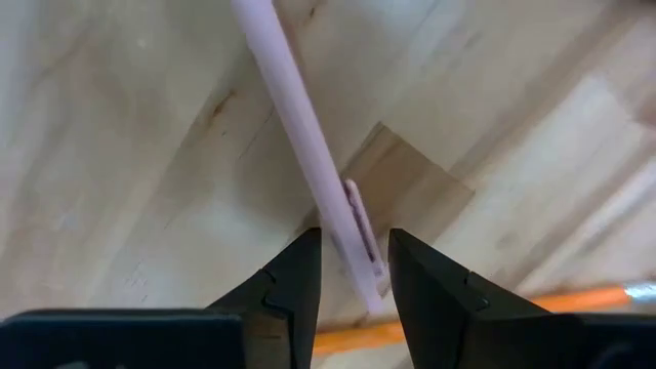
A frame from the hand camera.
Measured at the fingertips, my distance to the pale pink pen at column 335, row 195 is 2.1 cm.
